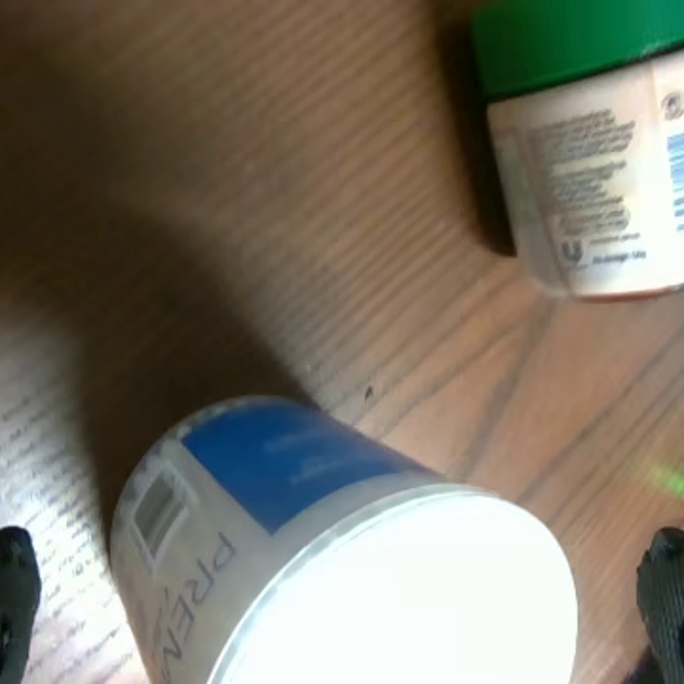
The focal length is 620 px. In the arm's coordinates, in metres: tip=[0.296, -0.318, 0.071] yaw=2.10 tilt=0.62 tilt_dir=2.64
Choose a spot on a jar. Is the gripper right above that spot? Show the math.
Jar: at (614, 75)
Spot straight below the gripper: (311, 539)
Error right in the image ≈ 0.086 m
Error up in the image ≈ 0.089 m
Image right, in the arm's axes = (cos(yaw), sin(yaw)) = (cos(2.10), sin(2.10)) = (-0.505, 0.863)
Image up, in the arm's axes = (-sin(yaw), cos(yaw)) = (-0.863, -0.505)
Move = error right · image right + error up · image up = 0.086 · (-0.505, 0.863) + 0.089 · (-0.863, -0.505) = (-0.120, 0.029) m
Goal = tip + move = (0.296, -0.318) + (-0.120, 0.029) = (0.176, -0.289) m
Length of the move = √((-0.120)² + 0.029²) = 0.123 m
Lined up (within 0.02 m)? 0.123 ≥ 0.02, so no
